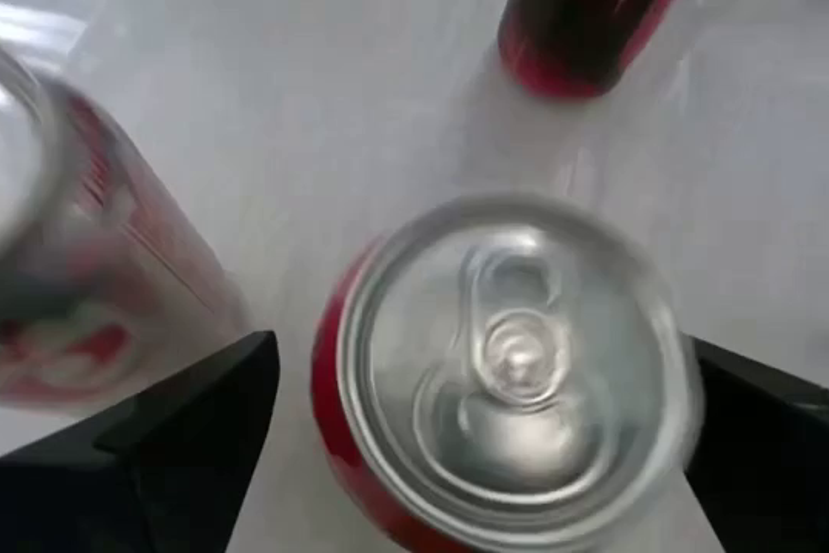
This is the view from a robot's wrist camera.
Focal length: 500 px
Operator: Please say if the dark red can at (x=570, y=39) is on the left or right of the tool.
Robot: I'd say right.
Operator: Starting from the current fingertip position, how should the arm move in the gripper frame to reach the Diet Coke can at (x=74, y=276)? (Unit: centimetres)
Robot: Head 6.7 cm to the left, 2.6 cm up and 1.8 cm back.
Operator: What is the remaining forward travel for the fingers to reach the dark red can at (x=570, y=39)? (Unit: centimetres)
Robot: Roughly 13.0 cm ahead of the tips.
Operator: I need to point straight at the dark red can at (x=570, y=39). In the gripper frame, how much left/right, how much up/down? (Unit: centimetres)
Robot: In the tool frame, pointing the fingers straight at the dark red can at (x=570, y=39) calls for a shift of 5.5 cm to the right and 7.5 cm up.
